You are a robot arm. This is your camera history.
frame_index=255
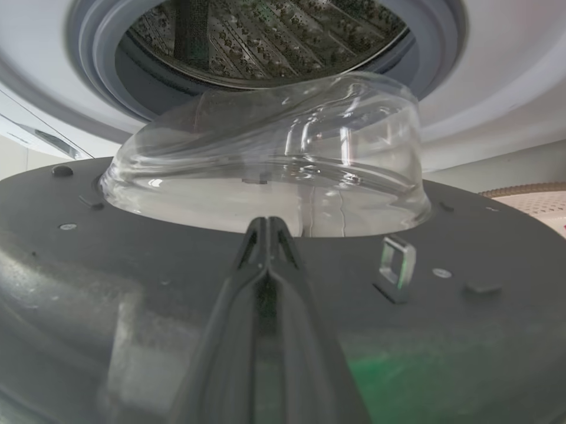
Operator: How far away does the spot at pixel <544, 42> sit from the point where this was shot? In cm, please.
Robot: 21.9
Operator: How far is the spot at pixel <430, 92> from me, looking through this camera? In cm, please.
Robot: 31.3
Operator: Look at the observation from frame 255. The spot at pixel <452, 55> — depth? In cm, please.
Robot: 25.2
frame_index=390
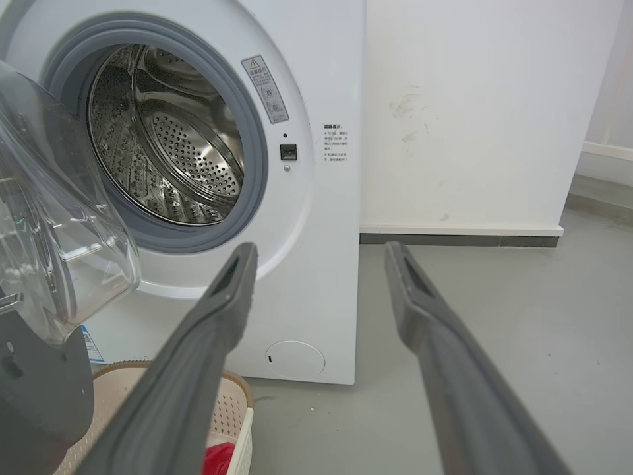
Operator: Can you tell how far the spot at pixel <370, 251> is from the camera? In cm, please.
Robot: 113.2
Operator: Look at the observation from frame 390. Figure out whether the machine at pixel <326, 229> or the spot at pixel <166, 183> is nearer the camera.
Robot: machine at pixel <326, 229>
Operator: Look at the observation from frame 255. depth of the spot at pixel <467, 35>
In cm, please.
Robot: 22.8
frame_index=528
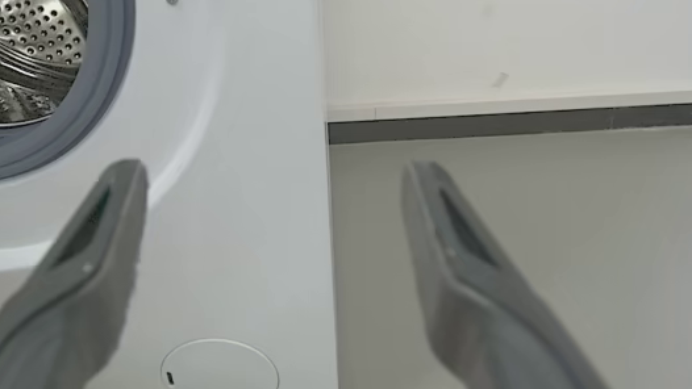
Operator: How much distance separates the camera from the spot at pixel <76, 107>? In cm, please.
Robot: 48.2
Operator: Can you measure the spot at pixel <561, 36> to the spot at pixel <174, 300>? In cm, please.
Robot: 80.0
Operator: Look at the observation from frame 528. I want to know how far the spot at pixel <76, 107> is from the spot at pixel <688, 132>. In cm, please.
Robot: 104.2
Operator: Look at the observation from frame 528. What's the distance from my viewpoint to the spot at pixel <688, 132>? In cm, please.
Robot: 116.8
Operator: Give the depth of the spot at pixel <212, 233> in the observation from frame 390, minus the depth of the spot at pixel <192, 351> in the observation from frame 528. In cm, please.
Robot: -8.9
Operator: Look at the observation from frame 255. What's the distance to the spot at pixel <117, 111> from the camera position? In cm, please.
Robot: 34.7
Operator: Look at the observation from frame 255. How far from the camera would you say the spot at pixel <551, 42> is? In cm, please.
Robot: 21.6
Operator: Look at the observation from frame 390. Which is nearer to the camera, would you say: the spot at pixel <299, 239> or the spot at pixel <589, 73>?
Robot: spot at pixel <299, 239>
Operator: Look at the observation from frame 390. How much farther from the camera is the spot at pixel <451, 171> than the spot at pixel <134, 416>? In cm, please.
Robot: 95.7
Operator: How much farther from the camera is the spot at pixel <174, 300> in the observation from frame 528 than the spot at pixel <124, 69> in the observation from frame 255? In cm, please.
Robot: 29.0
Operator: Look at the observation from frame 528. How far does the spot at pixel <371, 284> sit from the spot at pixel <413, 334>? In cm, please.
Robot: 9.9
